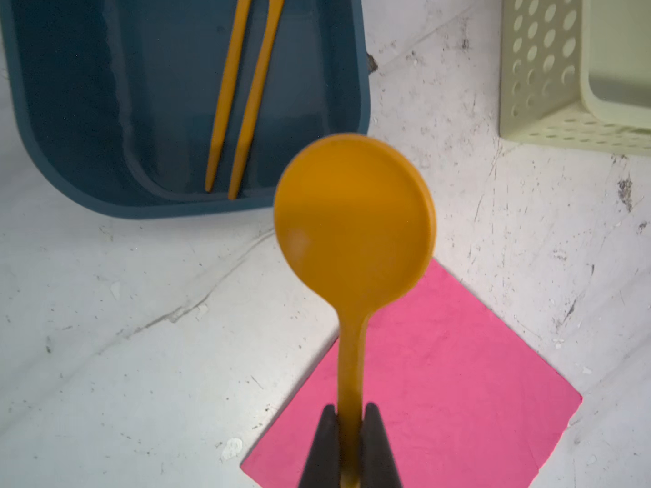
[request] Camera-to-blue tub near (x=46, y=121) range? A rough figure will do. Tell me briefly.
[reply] Close to 160 mm.
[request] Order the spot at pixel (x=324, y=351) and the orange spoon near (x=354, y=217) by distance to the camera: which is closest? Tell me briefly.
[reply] The orange spoon near (x=354, y=217), I think.
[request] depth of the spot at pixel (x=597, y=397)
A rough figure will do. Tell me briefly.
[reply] Roughly 245 mm.
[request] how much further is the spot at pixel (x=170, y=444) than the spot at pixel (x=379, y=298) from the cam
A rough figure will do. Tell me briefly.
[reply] Around 138 mm deeper.
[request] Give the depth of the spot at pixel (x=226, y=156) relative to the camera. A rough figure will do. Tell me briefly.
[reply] Looks like 219 mm.
